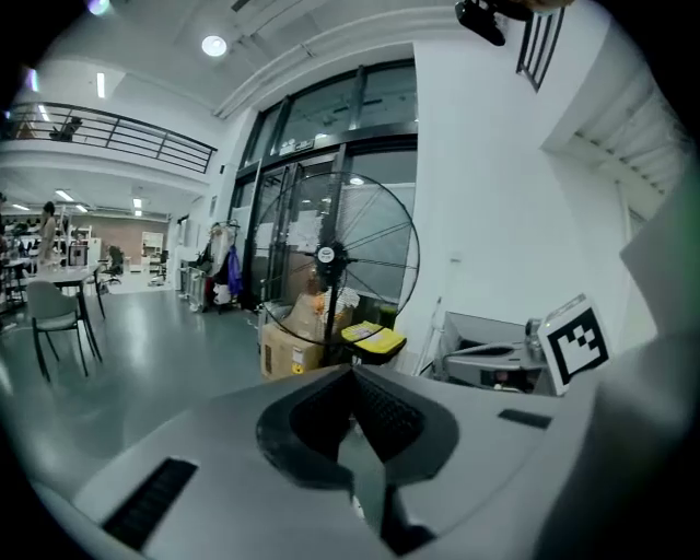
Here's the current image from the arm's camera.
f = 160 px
point <195, 311> camera depth ... 7 ft
range to point <243, 190> ... 10 ft
point <225, 172> depth estimate ... 9 ft
